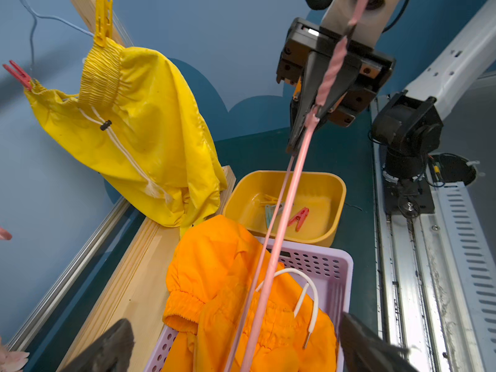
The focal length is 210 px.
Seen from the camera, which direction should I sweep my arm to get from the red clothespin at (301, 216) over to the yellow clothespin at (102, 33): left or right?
left

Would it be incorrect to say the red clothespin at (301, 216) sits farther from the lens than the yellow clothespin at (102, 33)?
no

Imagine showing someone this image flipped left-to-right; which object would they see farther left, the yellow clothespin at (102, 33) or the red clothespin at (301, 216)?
the red clothespin

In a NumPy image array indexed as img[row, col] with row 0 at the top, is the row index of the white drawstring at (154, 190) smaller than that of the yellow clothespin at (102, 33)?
no

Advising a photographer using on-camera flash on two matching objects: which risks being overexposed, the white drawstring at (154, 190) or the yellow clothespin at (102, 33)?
the yellow clothespin

